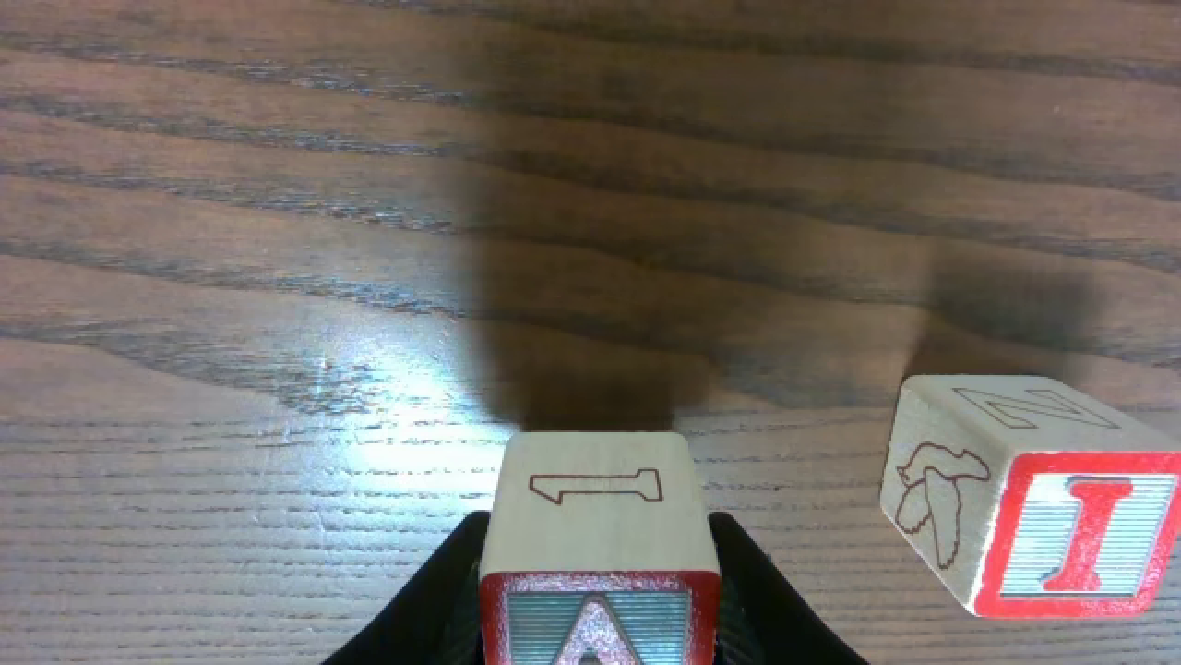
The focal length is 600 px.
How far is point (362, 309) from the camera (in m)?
0.106
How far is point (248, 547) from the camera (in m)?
0.120
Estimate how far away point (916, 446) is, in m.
0.109
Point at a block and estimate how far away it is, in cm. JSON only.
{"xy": [1030, 479], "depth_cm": 8.7}
